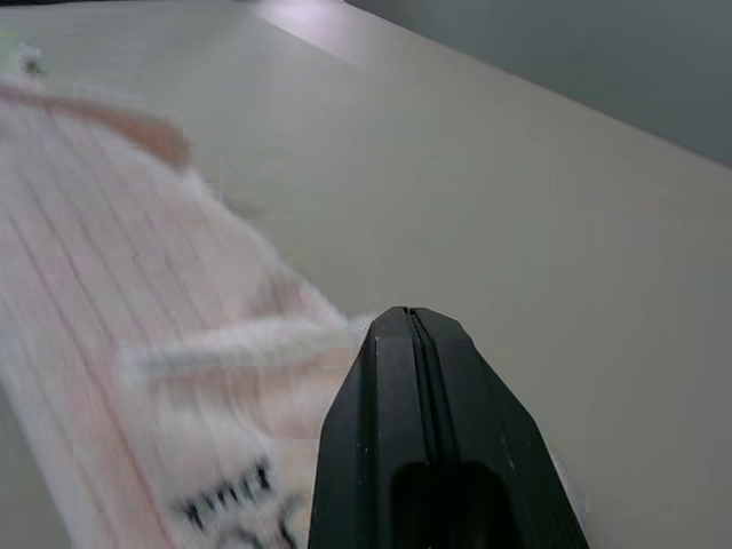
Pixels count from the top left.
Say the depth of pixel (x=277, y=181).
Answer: 13.0 in
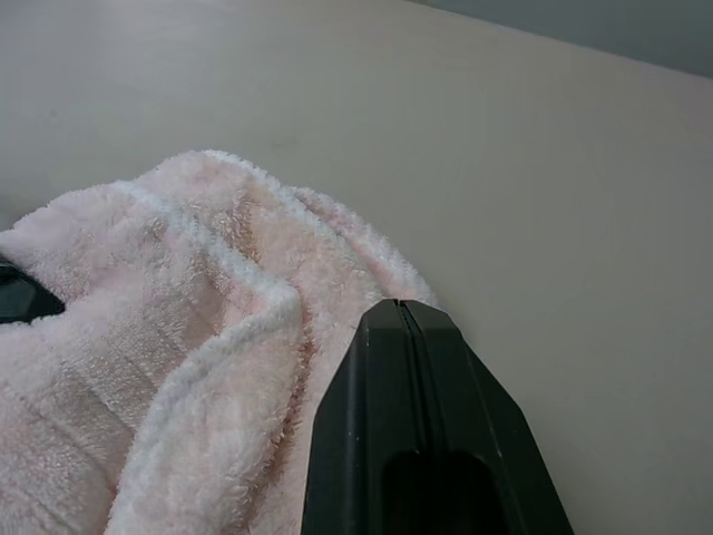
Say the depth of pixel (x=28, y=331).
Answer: 3.9 in
